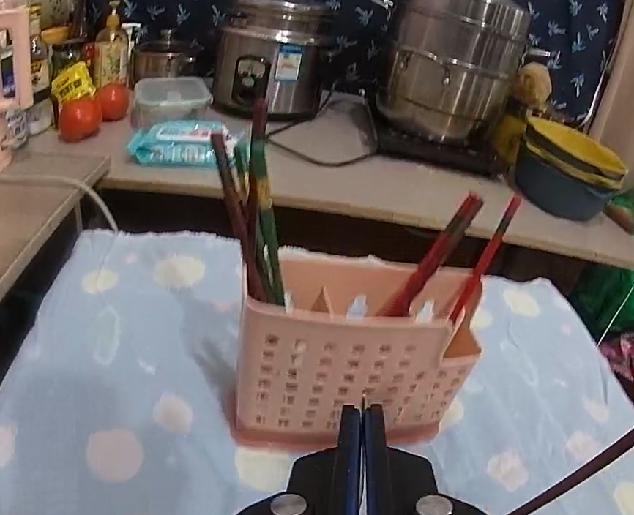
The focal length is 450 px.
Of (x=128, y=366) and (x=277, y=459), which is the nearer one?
(x=277, y=459)

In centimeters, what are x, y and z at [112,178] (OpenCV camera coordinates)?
(-31.5, -12.5, 63.6)

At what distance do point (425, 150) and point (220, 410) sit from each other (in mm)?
654

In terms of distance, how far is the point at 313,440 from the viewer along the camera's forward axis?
341 mm

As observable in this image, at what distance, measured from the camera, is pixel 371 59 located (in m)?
1.119

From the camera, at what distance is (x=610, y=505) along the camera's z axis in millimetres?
319

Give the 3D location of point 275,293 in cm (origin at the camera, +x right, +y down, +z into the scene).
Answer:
(-2.7, 2.4, 29.6)

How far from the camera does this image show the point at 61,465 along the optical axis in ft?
0.935

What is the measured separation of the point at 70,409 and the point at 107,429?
4.1cm

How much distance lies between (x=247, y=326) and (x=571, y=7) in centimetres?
118.5

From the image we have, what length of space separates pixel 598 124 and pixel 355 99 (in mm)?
673

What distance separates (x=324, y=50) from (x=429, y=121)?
0.883 ft

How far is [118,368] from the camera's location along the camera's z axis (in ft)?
1.224

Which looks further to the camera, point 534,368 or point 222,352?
point 534,368

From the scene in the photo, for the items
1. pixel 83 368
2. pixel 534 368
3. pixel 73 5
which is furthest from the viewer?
pixel 73 5

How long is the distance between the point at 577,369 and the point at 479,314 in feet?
0.483

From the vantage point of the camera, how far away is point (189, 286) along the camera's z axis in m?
0.483

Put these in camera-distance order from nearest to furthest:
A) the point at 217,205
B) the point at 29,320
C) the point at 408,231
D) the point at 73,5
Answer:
the point at 29,320, the point at 217,205, the point at 408,231, the point at 73,5

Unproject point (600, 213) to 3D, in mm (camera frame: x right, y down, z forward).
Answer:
(646, -116, 886)

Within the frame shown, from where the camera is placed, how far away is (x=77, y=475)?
28.2 centimetres

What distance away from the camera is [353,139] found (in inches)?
35.85

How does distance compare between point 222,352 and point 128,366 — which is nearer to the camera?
point 128,366

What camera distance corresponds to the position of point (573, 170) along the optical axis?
72.4 cm
